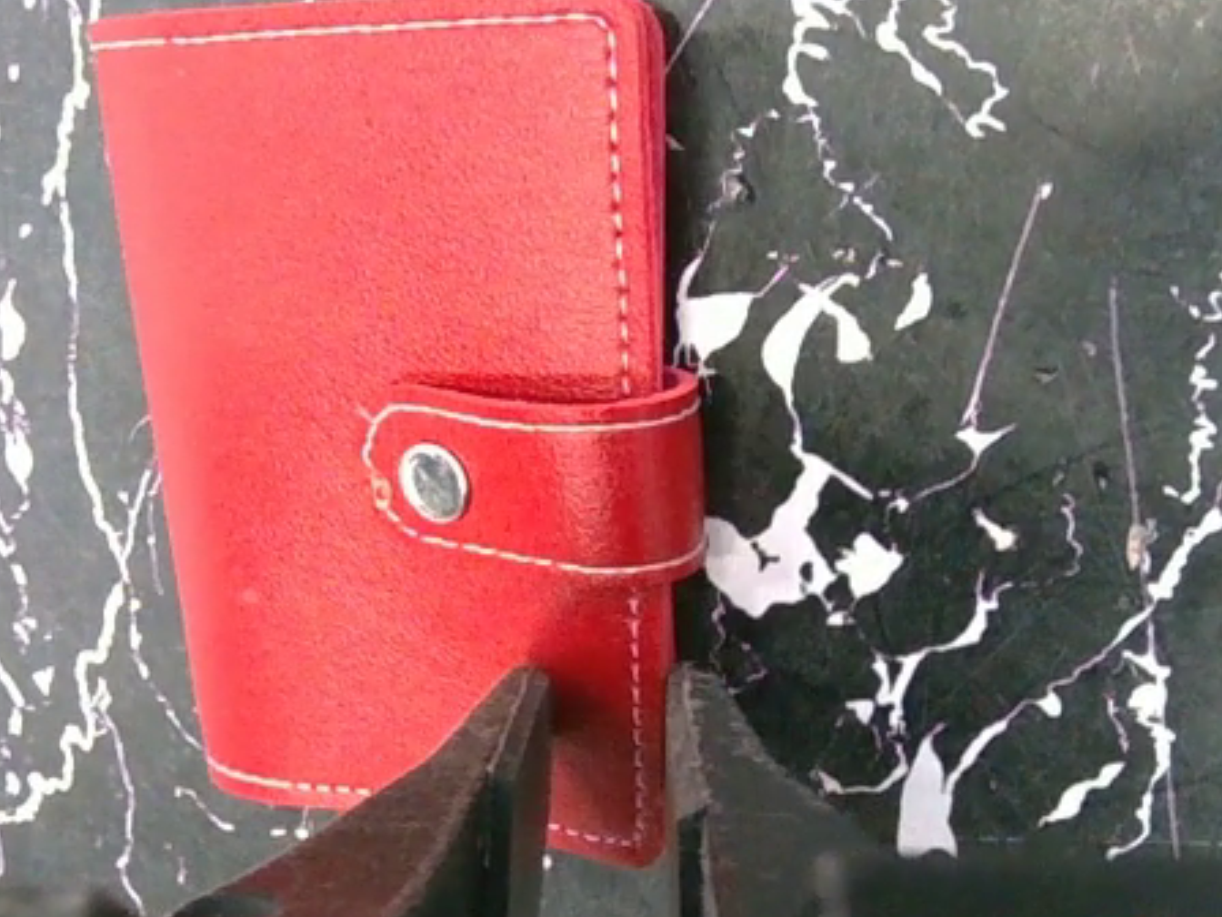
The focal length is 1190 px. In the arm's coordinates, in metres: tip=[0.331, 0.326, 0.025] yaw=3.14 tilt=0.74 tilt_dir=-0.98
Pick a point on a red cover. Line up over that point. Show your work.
Red cover: at (388, 154)
Going straight down, the gripper lands at: (605, 695)
Gap right in the image ~ -0.021 m
Gap up in the image ~ 0.065 m
Image right, in the arm's axes = (cos(yaw), sin(yaw)) = (cos(3.14), sin(3.14)) = (-1.000, 0.002)
Image up, in the arm's axes = (-sin(yaw), cos(yaw)) = (-0.002, -1.000)
Move = gap right * image right + gap up * image up = -0.021 * (-1.000, 0.002) + 0.065 * (-0.002, -1.000) = (0.021, -0.065) m
Target = tip + move = (0.331, 0.326) + (0.021, -0.065) = (0.352, 0.261) m
Length of the move = sqrt(0.021**2 + (-0.065)**2) = 0.068 m
Lined up already (within 0.02 m)? 0.068 >= 0.02, so no
